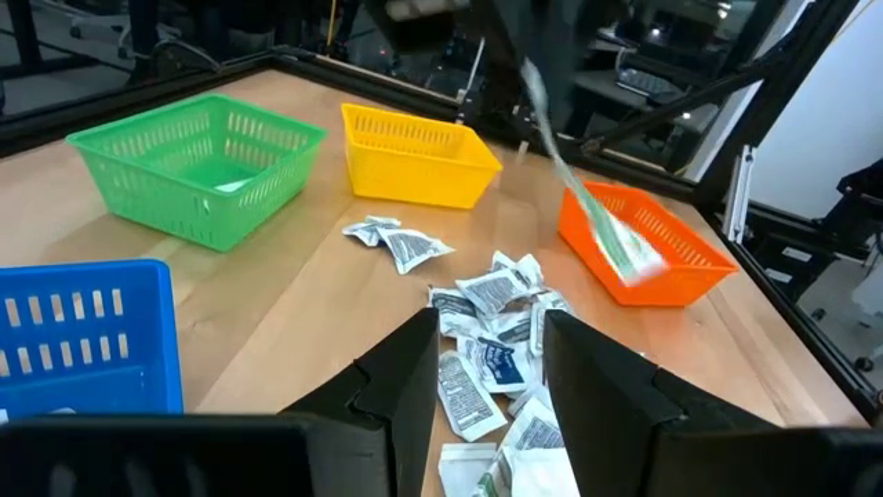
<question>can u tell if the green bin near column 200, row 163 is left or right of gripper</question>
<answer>I'm going with left.</answer>
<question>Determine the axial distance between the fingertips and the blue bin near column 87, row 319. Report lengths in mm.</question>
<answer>Estimated 79 millimetres.</answer>
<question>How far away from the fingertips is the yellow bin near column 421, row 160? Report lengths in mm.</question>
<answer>The fingertips are 320 millimetres from the yellow bin near column 421, row 160.</answer>
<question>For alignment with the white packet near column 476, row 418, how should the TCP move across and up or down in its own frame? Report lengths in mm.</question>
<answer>The sideways and vertical offset from the gripper's axis to the white packet near column 476, row 418 is 6 millimetres to the right and 112 millimetres down.</answer>
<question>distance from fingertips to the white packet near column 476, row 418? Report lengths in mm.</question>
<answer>Around 150 millimetres to the white packet near column 476, row 418.</answer>
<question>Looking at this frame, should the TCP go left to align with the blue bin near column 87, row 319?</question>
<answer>Yes</answer>
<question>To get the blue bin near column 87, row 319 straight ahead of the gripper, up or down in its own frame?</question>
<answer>To aim directly at the blue bin near column 87, row 319, the end effector must shift, in its own frame, down.</answer>
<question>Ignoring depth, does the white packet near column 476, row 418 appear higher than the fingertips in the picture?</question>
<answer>No.</answer>
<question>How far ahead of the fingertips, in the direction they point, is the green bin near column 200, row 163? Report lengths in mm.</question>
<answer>Something like 298 millimetres.</answer>
